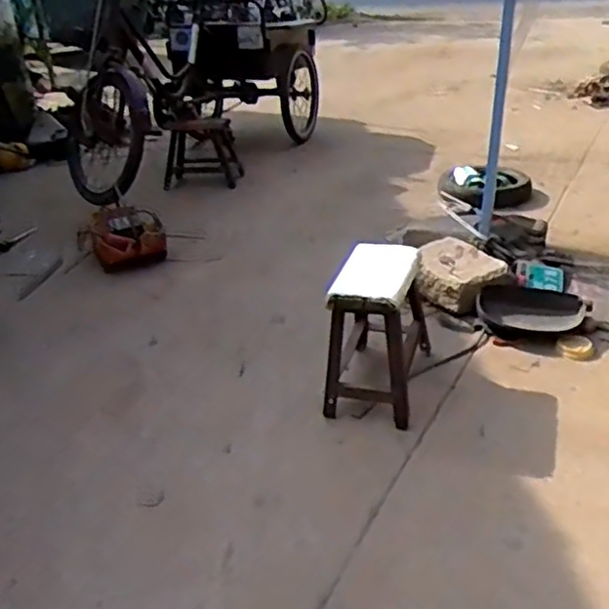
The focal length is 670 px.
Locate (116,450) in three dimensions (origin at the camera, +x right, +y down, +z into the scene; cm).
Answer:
(-35.2, 27.3, 130.5)

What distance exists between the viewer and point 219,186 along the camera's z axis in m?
2.605

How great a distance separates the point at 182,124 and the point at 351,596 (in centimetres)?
208.8

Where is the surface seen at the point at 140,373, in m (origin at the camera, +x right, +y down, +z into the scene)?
(-0.354, 0.147, 1.484)

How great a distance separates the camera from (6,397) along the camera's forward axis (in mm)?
1417

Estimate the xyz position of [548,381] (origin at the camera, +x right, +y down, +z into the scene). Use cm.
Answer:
(48.8, 15.2, 131.8)

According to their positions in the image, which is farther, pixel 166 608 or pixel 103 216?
pixel 103 216

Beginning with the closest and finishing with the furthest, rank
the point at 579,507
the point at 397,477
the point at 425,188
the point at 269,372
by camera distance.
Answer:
the point at 579,507 < the point at 397,477 < the point at 269,372 < the point at 425,188

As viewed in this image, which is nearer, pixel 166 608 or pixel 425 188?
pixel 166 608

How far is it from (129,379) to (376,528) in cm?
67.4

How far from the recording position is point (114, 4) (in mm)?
2273

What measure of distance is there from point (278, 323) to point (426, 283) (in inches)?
14.99

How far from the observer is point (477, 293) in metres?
1.500

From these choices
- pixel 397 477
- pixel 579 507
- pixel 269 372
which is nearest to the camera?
pixel 579 507

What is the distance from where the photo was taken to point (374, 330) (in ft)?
4.750

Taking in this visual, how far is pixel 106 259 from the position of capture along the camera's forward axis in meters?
1.953

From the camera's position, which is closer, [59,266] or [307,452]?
[307,452]

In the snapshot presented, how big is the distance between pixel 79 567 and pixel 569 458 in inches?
31.73

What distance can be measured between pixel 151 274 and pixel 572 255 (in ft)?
3.894

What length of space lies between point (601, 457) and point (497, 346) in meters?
0.374

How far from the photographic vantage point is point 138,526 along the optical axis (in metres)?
1.103

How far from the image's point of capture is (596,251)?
1830 mm

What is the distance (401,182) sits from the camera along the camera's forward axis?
7.772ft
